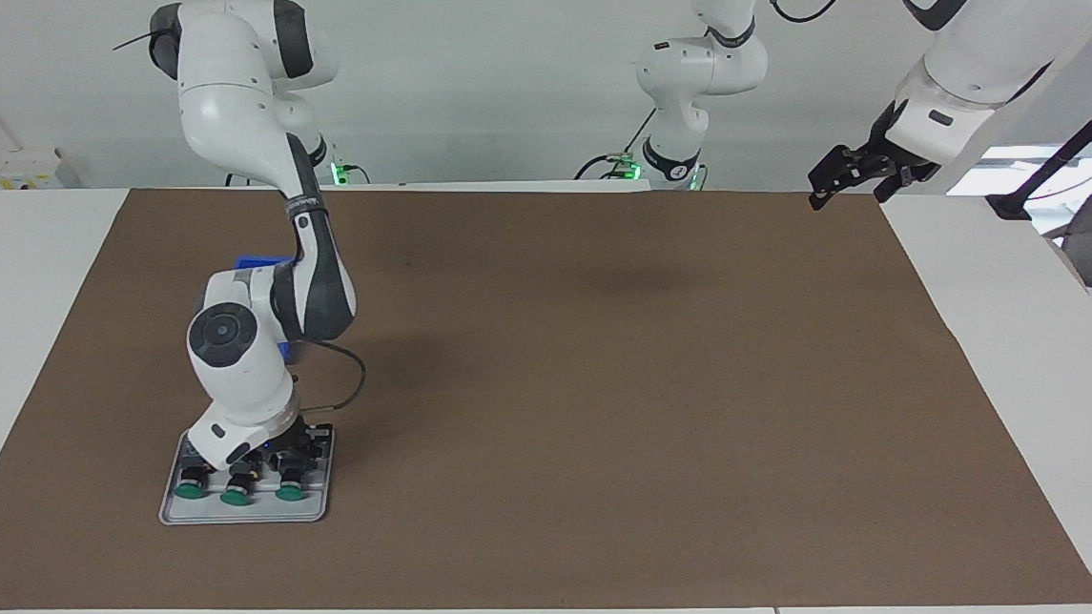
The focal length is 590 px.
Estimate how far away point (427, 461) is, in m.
0.899
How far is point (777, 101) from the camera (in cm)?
184.2
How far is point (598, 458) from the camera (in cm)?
90.6
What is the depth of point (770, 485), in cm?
88.2
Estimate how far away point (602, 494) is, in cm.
87.6
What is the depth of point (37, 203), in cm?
119.8
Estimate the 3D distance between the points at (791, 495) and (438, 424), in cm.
54.3
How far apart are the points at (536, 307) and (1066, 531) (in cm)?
85.4
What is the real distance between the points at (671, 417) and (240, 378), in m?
0.661
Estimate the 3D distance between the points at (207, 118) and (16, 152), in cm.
165.9
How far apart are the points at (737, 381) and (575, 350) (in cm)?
27.3
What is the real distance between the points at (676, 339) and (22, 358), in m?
1.119
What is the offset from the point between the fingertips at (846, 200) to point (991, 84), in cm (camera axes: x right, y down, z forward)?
-0.5, -6.8, -22.5
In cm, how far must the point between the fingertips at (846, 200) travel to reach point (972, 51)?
25.4
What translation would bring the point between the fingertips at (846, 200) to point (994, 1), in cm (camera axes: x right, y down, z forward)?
-3.7, -12.5, -26.5
